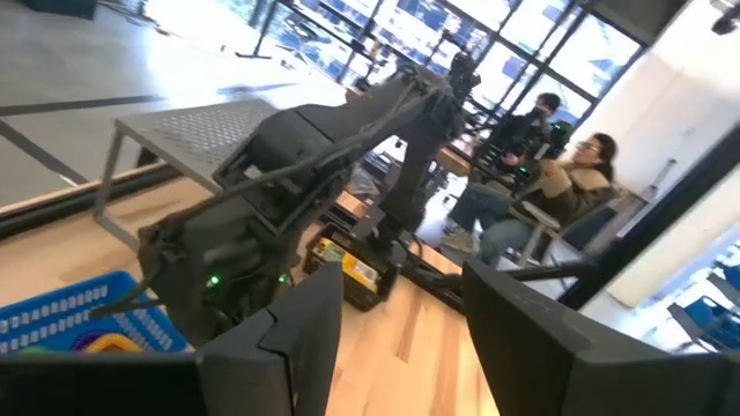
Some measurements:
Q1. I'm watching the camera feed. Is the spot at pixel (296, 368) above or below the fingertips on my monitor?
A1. below

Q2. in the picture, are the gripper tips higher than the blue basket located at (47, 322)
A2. yes

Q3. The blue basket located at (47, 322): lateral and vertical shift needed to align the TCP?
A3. left 12.1 inches and down 6.2 inches

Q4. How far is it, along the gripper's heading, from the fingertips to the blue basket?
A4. 7.3 inches

